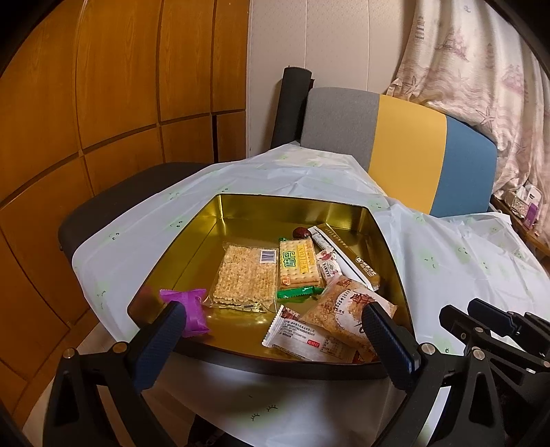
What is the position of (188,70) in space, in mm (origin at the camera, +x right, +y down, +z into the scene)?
(-413, -829, 725)

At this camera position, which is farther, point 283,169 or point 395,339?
point 283,169

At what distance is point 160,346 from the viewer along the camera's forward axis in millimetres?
71

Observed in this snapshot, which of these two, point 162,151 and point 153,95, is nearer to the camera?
point 153,95

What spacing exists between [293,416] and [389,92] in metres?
1.399

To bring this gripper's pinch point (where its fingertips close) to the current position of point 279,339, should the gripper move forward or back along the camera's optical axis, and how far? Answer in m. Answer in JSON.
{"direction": "forward", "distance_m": 0.060}

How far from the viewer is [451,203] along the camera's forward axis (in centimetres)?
77.9

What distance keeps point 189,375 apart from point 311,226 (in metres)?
0.310

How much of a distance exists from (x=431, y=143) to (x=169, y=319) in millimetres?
1168

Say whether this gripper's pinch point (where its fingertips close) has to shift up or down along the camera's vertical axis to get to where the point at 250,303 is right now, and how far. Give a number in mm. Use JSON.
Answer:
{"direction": "down", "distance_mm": 35}

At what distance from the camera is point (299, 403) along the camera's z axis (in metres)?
0.148

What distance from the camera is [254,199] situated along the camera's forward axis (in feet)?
1.234

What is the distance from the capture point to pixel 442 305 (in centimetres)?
22.9

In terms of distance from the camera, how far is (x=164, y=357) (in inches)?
2.84

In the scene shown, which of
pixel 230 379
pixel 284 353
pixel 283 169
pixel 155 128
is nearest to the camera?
pixel 230 379

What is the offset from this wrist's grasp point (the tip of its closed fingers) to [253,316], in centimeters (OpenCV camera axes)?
(-2.2, 5.3, 9.8)

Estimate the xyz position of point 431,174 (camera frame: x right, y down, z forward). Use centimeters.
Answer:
(78.4, -32.3, 79.1)

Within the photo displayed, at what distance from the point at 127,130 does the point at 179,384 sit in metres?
0.872

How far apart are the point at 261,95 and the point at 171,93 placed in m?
0.715

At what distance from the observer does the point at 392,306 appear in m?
0.182

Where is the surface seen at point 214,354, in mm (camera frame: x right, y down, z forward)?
(-50, 98, 157)

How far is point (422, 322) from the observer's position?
211mm

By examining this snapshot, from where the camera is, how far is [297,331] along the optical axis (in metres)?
0.197

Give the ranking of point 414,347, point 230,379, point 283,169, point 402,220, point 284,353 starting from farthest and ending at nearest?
point 283,169 → point 402,220 → point 284,353 → point 230,379 → point 414,347

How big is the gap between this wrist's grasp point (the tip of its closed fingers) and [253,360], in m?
0.063

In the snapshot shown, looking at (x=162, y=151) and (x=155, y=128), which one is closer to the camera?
(x=155, y=128)

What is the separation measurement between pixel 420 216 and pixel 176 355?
22.19 inches
